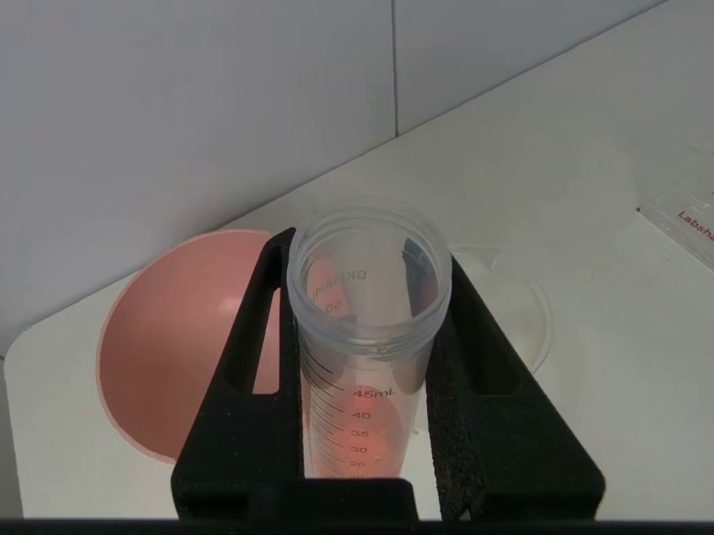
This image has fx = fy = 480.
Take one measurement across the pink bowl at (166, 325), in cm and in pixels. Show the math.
Real span ≈ 13.4 cm
Opposite edges: (123, 435), (205, 234)
Span in pixels = √((205 − 123)² + (435 − 234)²) = 217 px
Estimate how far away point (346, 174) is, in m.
0.433
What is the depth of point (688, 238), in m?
0.336
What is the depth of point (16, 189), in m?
0.308
